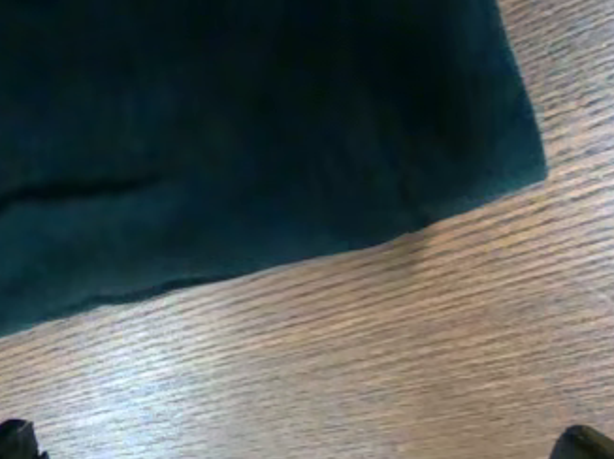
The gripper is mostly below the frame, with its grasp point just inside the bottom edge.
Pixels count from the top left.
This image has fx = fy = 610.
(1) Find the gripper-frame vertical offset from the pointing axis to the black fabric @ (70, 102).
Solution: 4.5 centimeters up
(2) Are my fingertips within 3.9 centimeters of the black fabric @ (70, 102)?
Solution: nope
